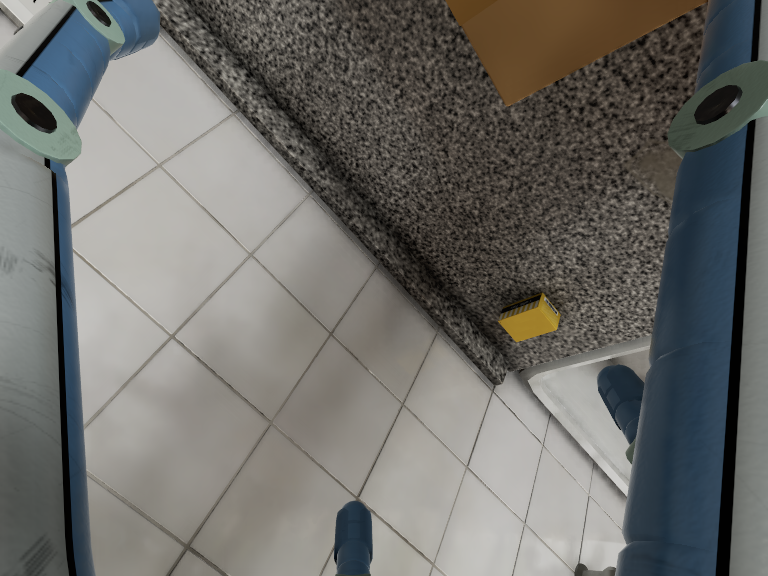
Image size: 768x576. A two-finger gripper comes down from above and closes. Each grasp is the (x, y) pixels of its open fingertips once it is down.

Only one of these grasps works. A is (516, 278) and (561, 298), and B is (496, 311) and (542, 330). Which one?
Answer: B

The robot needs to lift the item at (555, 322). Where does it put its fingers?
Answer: [[499, 311], [546, 293]]

